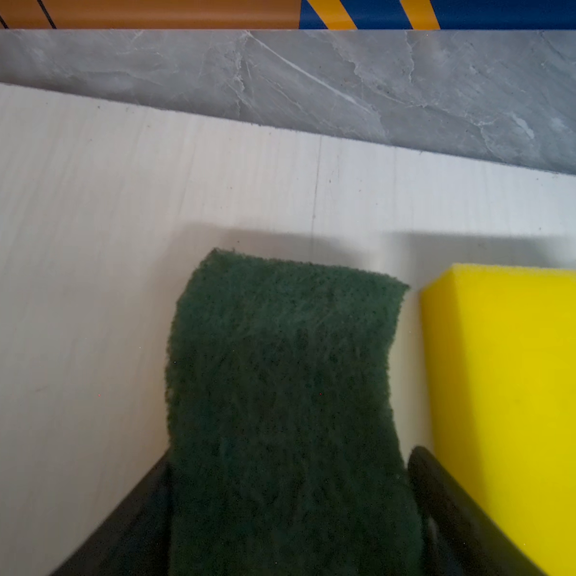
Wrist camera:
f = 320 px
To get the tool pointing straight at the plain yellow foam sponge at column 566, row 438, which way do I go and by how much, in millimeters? Right 79 millimetres, then up 8 millimetres.
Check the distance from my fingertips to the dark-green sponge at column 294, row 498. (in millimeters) 11 millimetres.
